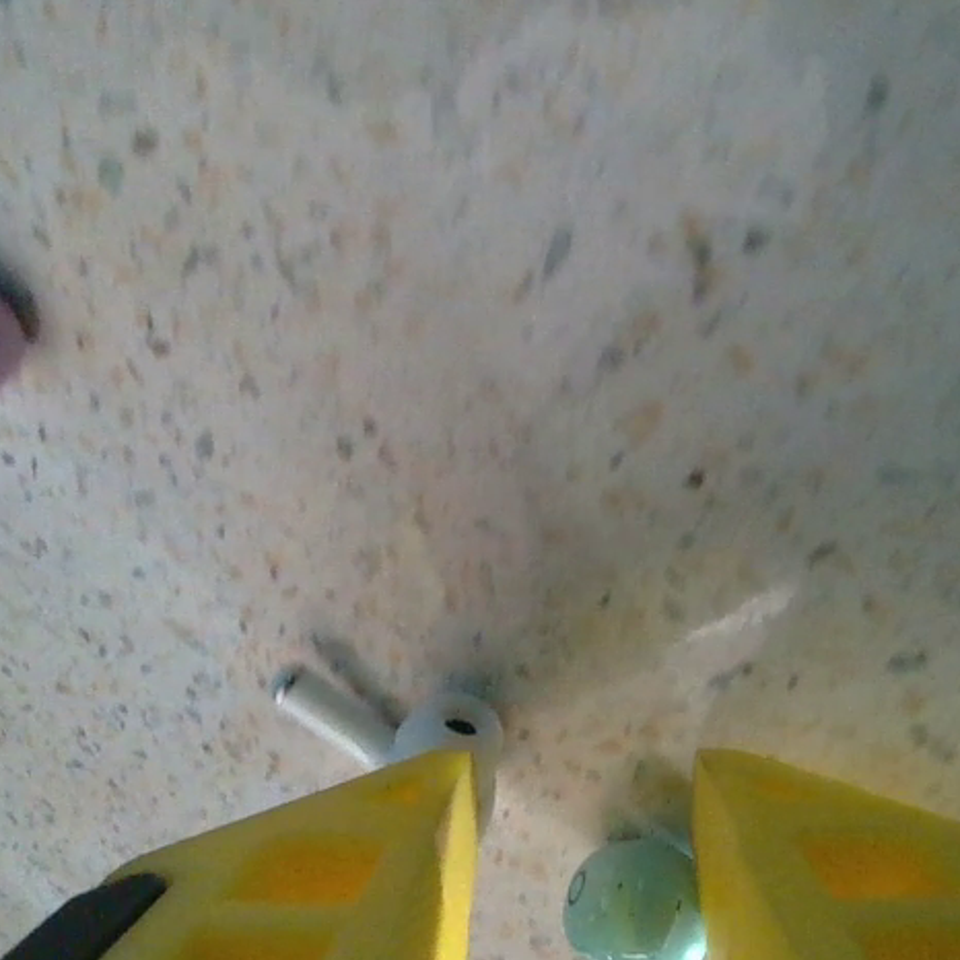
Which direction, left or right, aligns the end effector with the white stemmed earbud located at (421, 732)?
Left.
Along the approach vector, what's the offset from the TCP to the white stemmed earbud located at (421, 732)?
0.6 centimeters.
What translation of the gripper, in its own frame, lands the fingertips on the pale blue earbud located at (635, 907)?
Right by 0.6 centimeters, down by 1.4 centimeters, back by 0.5 centimeters.
